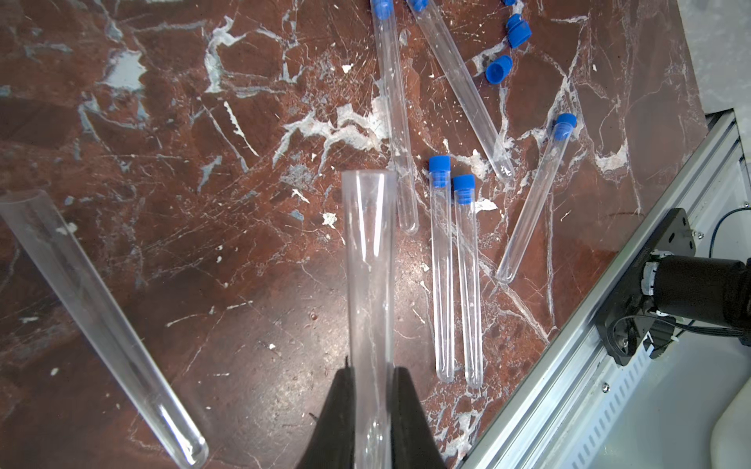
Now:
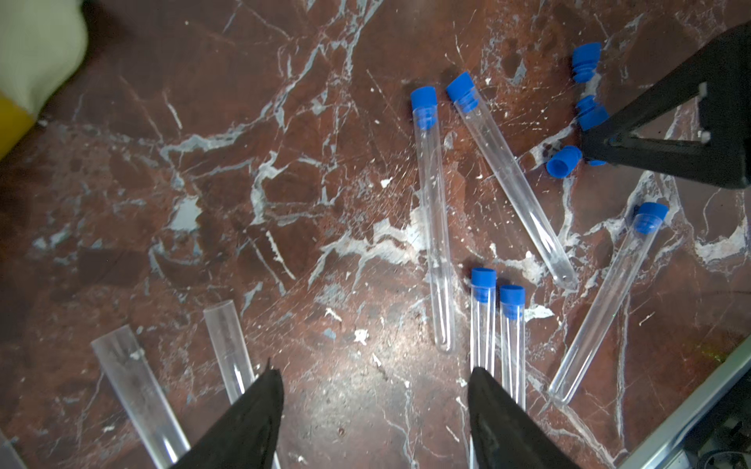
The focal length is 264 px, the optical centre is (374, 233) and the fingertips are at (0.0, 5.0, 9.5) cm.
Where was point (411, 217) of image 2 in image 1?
[372, 105]
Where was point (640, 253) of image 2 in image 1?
[558, 159]
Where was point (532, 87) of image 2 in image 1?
[471, 3]
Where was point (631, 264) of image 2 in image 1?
[552, 168]
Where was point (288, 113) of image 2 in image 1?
out of view
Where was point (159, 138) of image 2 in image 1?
out of view
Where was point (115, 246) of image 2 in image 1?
[31, 97]
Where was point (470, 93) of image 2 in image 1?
out of view
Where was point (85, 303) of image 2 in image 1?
out of view
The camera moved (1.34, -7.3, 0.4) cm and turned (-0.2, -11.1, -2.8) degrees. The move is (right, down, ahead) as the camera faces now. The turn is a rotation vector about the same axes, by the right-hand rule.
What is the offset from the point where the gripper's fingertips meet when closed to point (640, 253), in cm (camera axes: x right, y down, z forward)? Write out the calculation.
Match in image 1: (558, 159)
Lens distortion: small
With the camera's turn undone = (558, 159) rotated by (0.2, 11.1, 2.8) degrees = (652, 157)
Disparity in y = 157 - 253 = -96 px
Pixels from centre = 157 - 233 = -76 px
Depth = (focal length * move down - pixels from centre * move ahead) / disparity = (264 * (-7.3) - (-76) * 0.4) / (-96) = (-1927.2 - (-30.4)) / (-96) = -1896.8 / (-96) = 19.8 cm
Right of the camera: about 20.1 cm
Down from the camera: about 1.4 cm
From the fingertips = (right, down, depth) - fingertips = (20.1, 1.4, 19.8) - (0.0, 5.0, 9.5) = (20.1, -3.6, 10.3) cm
Would closing now pinch that exact spot? no
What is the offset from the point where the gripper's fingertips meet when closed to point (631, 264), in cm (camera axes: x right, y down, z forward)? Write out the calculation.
Match in image 1: (552, 168)
Lens distortion: small
With the camera's turn undone = (552, 168) rotated by (0.2, 11.1, 2.8) degrees = (643, 167)
Disparity in y = 167 - 264 = -97 px
Pixels from centre = 167 - 233 = -66 px
Depth = (focal length * move down - pixels from centre * move ahead) / disparity = (264 * (-7.3) - (-66) * 0.4) / (-97) = (-1927.2 - (-26.4)) / (-97) = -1900.8 / (-97) = 19.6 cm
Right of the camera: about 19.2 cm
Down from the camera: about 2.2 cm
From the fingertips = (right, down, depth) - fingertips = (19.2, 2.2, 19.6) - (0.0, 5.0, 9.5) = (19.2, -2.8, 10.1) cm
Would closing now pinch that exact spot? no
